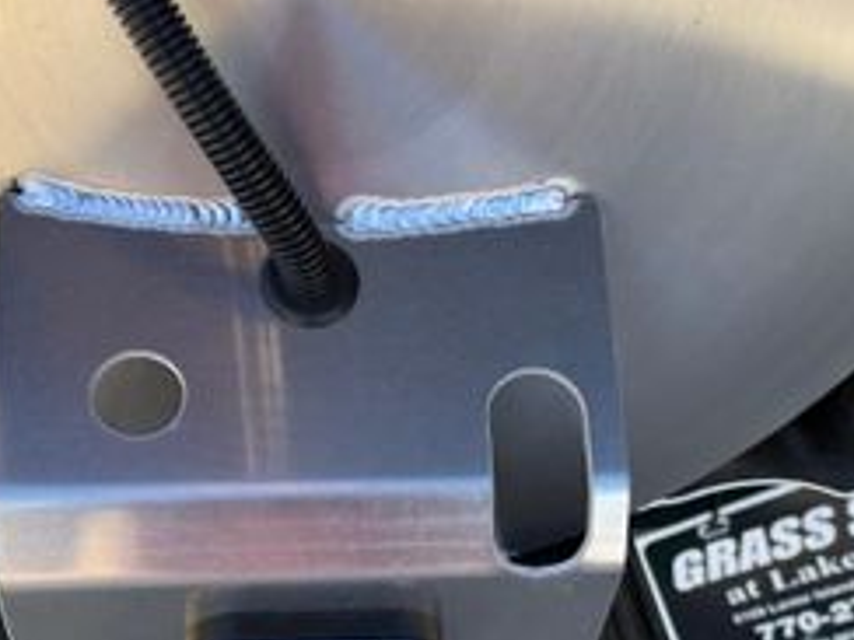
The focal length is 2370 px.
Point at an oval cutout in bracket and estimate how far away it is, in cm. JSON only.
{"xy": [540, 470], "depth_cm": 114.8}
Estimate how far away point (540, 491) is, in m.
1.156
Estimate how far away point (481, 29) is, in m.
1.044
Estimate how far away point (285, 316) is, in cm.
106.8
